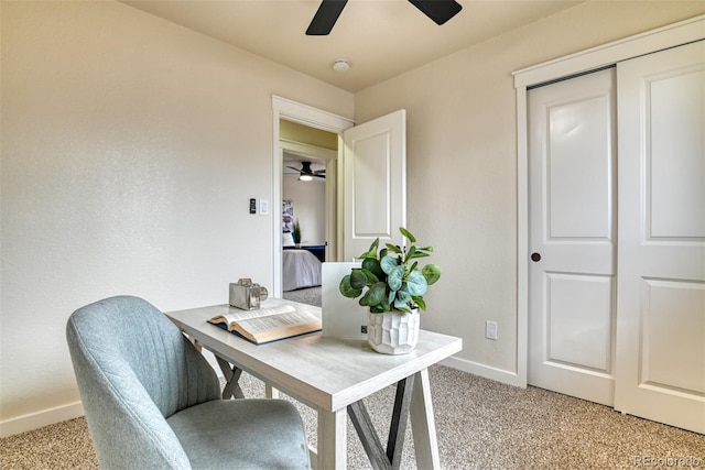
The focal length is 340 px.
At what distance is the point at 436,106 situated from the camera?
2670 mm

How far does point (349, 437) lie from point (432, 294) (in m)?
1.35

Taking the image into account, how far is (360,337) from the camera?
103cm

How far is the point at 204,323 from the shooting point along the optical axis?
47.6 inches

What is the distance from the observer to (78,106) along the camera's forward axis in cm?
187

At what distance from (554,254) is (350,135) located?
1896mm

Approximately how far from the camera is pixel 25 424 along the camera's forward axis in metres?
1.73

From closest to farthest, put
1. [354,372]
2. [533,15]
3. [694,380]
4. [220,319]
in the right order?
[354,372] → [220,319] → [694,380] → [533,15]

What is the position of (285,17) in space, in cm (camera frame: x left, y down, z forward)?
(41, -133, 209)

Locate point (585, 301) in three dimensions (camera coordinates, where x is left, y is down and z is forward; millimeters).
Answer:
(-1383, 392, 2039)

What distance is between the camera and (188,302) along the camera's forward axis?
7.40ft

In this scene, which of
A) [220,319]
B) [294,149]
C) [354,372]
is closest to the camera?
[354,372]

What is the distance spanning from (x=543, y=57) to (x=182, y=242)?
101 inches

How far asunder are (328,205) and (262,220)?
1959 millimetres

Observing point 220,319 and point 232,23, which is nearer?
point 220,319

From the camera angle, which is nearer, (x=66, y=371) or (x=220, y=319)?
(x=220, y=319)

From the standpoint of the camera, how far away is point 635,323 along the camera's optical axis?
185cm

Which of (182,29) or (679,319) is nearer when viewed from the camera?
(679,319)

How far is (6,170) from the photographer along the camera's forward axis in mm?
1676

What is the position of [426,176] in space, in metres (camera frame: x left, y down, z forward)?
(-0.59, -0.46, 2.73)

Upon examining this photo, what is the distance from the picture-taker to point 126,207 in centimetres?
202

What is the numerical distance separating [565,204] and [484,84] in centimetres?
100

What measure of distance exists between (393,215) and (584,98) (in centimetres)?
141
